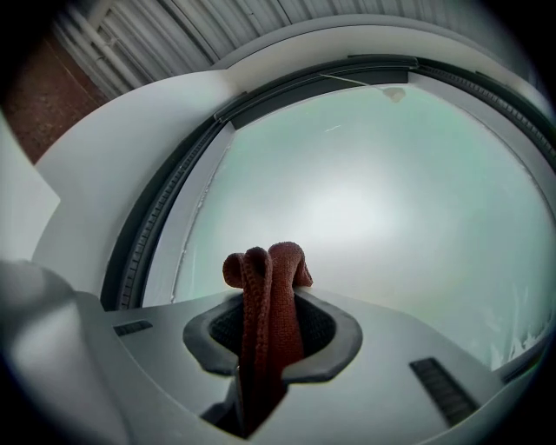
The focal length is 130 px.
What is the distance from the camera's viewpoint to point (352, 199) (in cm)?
14.0

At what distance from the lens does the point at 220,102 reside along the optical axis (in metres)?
0.563

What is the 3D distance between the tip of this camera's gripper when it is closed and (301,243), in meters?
0.055

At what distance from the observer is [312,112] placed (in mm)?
302

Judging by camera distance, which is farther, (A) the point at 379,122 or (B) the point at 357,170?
(A) the point at 379,122

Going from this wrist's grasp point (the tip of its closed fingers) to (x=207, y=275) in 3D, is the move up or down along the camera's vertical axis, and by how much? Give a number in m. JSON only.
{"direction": "down", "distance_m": 0.031}

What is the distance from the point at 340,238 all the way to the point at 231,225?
0.525 ft

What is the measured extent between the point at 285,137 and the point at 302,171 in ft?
0.477

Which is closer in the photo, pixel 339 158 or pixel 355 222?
pixel 355 222

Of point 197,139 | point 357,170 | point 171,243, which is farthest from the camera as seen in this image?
point 197,139

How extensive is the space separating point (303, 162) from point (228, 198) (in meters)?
0.154

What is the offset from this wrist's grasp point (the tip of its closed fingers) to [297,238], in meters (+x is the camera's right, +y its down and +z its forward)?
(0.030, -0.031, 0.040)

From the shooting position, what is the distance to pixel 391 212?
11.2 centimetres

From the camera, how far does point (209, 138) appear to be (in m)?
0.355

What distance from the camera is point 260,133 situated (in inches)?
14.32

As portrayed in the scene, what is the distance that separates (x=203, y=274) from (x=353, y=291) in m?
0.202

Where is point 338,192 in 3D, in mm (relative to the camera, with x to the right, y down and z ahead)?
(76, -33, 152)

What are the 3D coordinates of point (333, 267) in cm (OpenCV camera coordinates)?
(5.3, 4.6, 11.5)

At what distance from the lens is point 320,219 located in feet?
0.477

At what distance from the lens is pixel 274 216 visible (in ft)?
0.575

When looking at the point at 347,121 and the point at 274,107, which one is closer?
the point at 347,121

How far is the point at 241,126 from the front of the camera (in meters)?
0.480

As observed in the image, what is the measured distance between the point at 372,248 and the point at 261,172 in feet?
0.709

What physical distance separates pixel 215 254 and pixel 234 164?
237 mm

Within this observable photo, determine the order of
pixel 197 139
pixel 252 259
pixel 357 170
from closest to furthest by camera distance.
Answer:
pixel 252 259
pixel 357 170
pixel 197 139

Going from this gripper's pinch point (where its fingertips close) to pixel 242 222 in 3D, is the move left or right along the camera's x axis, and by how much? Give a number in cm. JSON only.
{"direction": "left", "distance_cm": 4.6}

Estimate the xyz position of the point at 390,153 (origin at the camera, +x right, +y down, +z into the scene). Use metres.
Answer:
(0.165, -0.096, 0.143)
